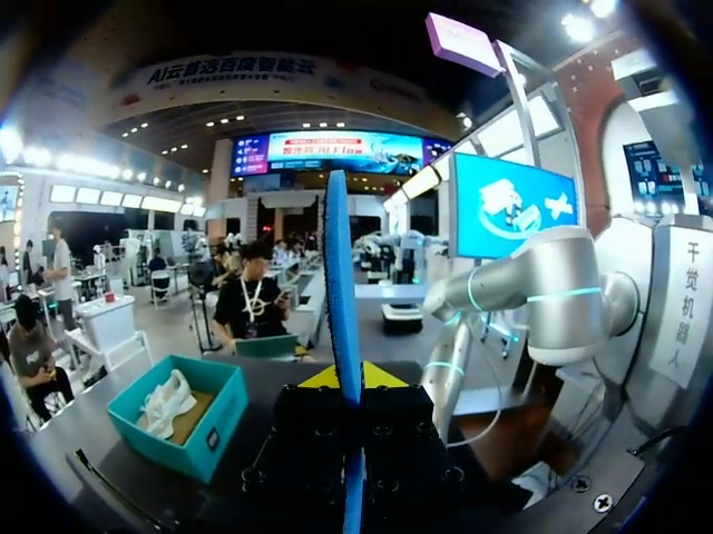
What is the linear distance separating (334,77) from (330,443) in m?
6.00

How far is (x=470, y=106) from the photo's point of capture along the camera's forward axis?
3.56 metres

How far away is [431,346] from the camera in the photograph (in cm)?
274.0

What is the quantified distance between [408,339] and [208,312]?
2.77 meters

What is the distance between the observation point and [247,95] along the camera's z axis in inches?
148.63

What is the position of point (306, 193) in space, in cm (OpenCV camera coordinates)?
(-133.9, -222.3, 625.6)

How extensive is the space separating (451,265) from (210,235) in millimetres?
6147

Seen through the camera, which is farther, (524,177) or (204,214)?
(204,214)

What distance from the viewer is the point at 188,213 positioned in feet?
17.43

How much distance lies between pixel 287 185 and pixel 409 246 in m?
4.80

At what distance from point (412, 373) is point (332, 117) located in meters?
6.36

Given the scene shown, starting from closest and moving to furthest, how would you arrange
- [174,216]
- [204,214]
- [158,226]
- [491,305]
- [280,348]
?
[491,305], [280,348], [158,226], [174,216], [204,214]

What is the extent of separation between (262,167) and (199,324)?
4.87 meters

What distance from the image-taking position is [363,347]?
275.8cm

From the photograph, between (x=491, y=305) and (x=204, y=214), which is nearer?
(x=491, y=305)

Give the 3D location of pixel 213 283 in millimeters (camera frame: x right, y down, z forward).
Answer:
(-1736, 132, 2527)

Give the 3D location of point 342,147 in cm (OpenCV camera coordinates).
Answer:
(-33.5, -342.3, 581.5)

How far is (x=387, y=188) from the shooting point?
6428 mm

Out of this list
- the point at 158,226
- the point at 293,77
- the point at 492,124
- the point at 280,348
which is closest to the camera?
the point at 280,348

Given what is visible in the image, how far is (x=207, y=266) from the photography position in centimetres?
238.1

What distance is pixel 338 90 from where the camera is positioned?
4.09 meters

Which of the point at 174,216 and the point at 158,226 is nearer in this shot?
the point at 158,226

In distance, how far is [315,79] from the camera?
155.98 inches
